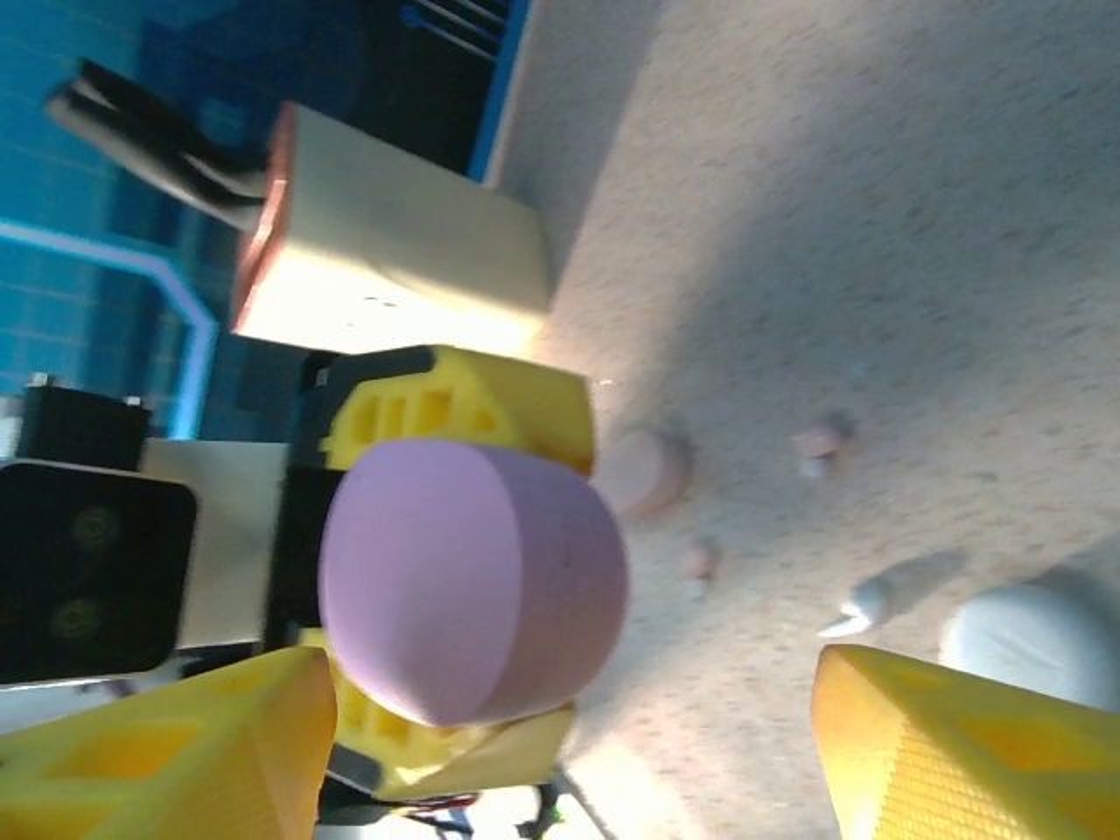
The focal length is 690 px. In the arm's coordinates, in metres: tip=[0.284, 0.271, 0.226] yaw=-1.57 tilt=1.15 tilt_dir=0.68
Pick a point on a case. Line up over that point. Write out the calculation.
Case: at (473, 578)
Where the gripper would land: (572, 681)
Offset right in the image ≈ -0.003 m
Offset up in the image ≈ 0.013 m
Image right, in the arm's axes = (cos(yaw), sin(yaw)) = (cos(-1.57), sin(-1.57)) = (0.001, -1.000)
Image up, in the arm's axes = (-sin(yaw), cos(yaw)) = (1.000, 0.001)
Move = offset right * image right + offset up * image up = -0.003 * (0.001, -1.000) + 0.013 * (1.000, 0.001) = (0.013, 0.003) m
Target = tip + move = (0.284, 0.271) + (0.013, 0.003) = (0.297, 0.274) m
Distance to move = sqrt(0.013^2 + 0.003^2) = 0.013 m
Already lined up (within 0.02 m)? 0.013 < 0.02, so yes
